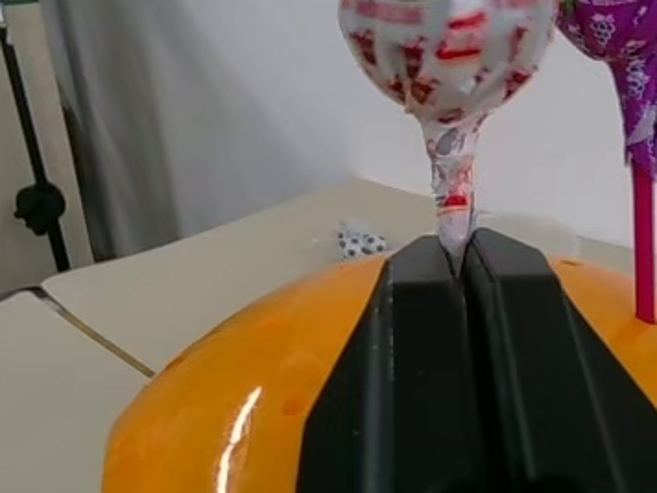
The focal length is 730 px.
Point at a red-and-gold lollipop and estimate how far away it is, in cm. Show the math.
Position in the image: (447, 10)
Edge pixels: (339, 25), (512, 95)
Size in the image = √((512 − 339)² + (95 − 25)²) = 187 px
True size ≈ 2.4 cm
Depth = focal length × true size / size in the image = 730 × 2.4 / 187 = 9.4 cm
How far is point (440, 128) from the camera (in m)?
0.096
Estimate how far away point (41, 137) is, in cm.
89.5
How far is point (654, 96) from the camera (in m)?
0.159
